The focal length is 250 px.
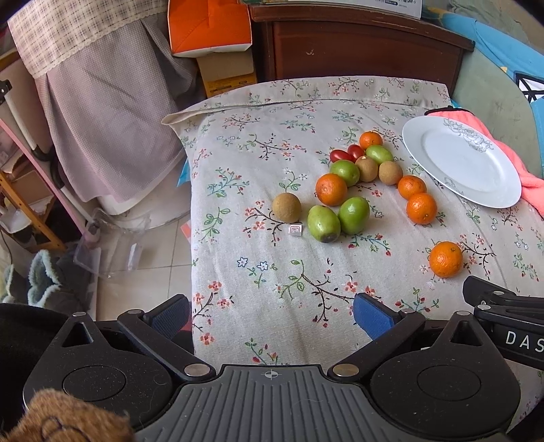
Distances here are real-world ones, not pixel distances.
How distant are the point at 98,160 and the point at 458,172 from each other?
65.3 centimetres

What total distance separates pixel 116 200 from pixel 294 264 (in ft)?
1.707

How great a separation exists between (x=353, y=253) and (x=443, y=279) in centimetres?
9.3

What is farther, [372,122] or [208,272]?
[372,122]

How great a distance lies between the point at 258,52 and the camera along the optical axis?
477mm

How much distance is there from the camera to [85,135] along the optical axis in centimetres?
39.5

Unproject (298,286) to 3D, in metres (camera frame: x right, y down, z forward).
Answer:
(0.021, 0.042, 0.204)

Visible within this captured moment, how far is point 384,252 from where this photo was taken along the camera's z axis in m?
0.215

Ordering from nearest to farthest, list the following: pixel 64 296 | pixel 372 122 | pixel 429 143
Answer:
pixel 429 143 < pixel 372 122 < pixel 64 296

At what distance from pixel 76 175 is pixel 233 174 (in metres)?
0.486

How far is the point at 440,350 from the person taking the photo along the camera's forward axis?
0.060m

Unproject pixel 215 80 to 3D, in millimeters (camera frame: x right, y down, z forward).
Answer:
(-138, -367, 514)

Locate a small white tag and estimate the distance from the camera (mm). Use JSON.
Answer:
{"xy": [295, 230], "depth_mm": 235}

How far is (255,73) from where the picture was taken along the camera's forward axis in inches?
20.54

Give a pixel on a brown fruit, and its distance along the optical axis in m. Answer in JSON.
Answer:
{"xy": [286, 208], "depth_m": 0.228}

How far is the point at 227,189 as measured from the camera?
0.903 feet

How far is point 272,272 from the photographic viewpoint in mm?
212

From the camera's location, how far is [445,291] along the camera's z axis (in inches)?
7.38

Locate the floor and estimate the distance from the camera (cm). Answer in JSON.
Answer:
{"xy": [143, 272], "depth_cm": 59.6}

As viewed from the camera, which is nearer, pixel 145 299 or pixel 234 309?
pixel 234 309
